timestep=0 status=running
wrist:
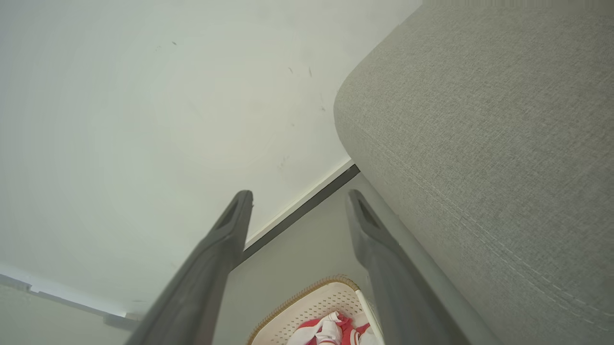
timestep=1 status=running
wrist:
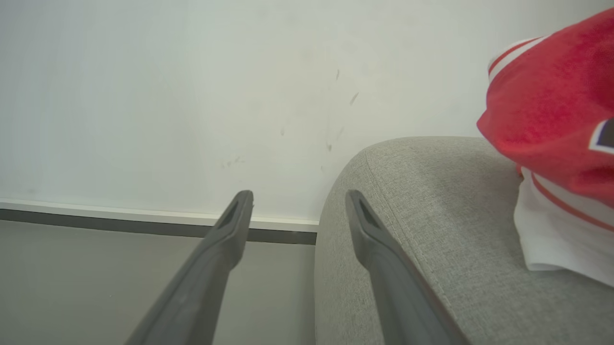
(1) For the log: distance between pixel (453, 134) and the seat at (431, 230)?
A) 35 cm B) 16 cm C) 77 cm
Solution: A
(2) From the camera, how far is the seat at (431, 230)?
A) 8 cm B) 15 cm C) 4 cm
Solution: B
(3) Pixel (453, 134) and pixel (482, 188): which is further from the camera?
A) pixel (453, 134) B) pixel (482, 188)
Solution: A
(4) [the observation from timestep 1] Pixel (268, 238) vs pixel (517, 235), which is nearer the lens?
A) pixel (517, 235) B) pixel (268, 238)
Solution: A
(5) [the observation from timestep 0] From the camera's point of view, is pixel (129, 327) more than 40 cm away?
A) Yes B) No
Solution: A
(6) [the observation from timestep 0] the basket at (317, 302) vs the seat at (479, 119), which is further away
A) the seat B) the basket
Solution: B
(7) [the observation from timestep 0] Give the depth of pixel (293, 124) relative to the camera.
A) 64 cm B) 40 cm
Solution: A
